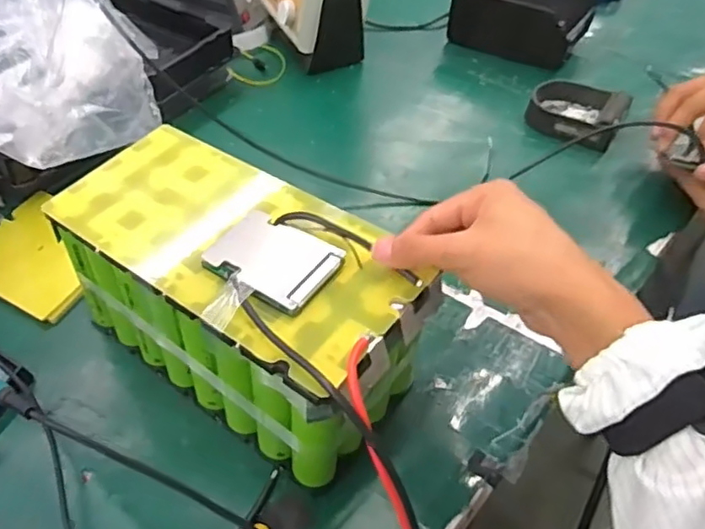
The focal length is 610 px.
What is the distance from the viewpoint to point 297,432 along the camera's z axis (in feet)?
1.389

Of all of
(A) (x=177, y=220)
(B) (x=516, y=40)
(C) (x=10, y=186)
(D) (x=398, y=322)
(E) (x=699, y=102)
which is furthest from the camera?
(B) (x=516, y=40)

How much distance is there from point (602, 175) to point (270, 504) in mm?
504

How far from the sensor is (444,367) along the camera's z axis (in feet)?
1.766

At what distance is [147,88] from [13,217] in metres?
0.205

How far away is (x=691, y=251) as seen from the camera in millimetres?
828

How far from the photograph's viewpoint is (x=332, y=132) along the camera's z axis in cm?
76.4

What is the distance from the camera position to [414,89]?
0.846 metres

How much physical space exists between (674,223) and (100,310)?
56.4 cm

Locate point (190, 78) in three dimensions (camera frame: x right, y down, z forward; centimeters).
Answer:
(-20.2, -23.0, 74.5)

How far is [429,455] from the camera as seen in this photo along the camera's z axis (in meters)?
0.482

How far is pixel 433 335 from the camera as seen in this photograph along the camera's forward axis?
559 mm

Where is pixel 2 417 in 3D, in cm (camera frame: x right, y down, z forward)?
(-29.3, 12.8, 46.7)

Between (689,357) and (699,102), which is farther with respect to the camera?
(699,102)

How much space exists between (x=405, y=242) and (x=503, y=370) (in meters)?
0.201

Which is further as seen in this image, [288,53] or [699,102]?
[288,53]

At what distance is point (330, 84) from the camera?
32.49 inches

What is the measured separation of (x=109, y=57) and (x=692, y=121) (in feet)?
1.976

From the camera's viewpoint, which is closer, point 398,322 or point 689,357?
point 689,357

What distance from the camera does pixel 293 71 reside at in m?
0.849

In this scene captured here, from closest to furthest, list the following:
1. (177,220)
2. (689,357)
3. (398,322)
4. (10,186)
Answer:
(689,357) < (398,322) < (177,220) < (10,186)

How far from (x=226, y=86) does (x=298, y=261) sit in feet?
1.572

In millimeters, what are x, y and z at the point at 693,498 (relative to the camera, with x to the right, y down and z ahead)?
(146, 103, 292)
